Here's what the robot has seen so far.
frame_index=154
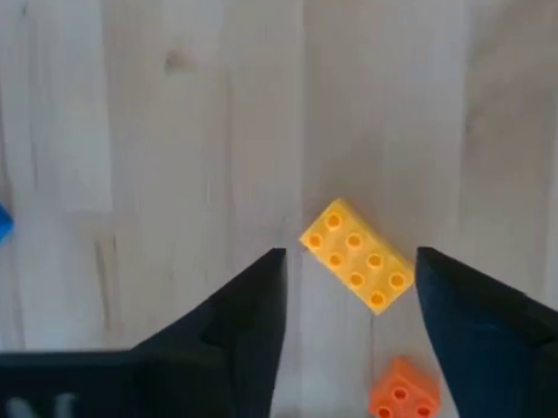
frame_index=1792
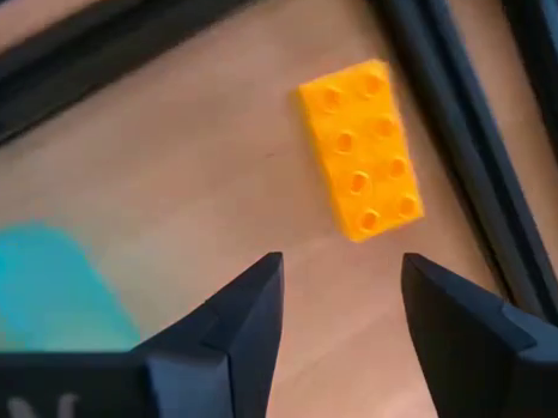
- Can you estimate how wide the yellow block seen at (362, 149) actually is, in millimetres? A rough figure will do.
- About 34 mm, judging by the image.
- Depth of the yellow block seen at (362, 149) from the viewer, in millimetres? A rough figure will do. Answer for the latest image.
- 144 mm or so.
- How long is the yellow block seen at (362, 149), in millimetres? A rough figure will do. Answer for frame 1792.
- About 63 mm.
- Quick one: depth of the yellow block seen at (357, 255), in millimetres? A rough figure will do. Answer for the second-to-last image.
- About 224 mm.
